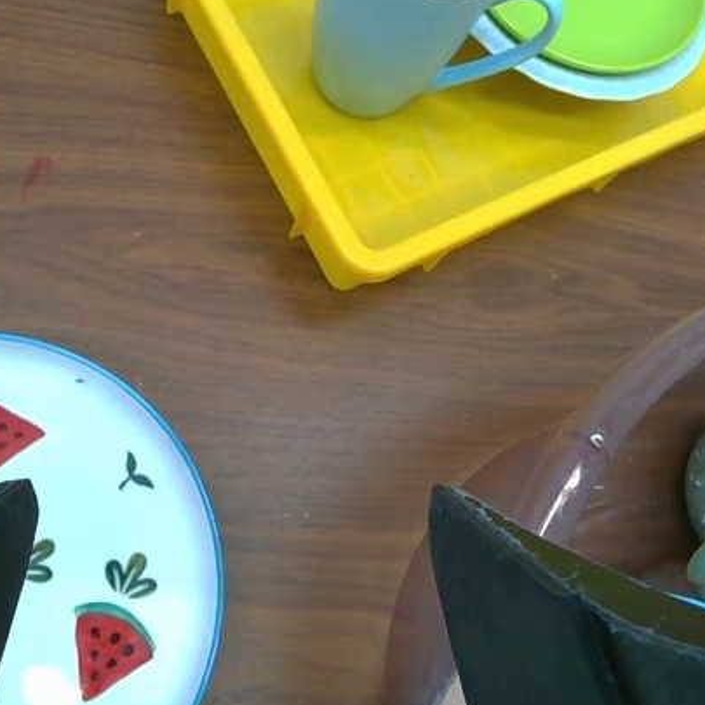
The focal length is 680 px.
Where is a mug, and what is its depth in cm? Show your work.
Pixel: (392, 25)
Edge pixels: (314, 41), (549, 41)
Apparent size = 549 - 314 = 235 px
Real size: about 11.6 cm
Depth = focal length * real size / apparent size = 680 * 11.6 / 235 = 33.6 cm
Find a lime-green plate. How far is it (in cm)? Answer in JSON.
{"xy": [632, 16], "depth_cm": 39.5}
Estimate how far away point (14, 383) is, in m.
0.284
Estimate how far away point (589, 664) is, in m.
0.076
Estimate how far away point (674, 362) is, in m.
0.202
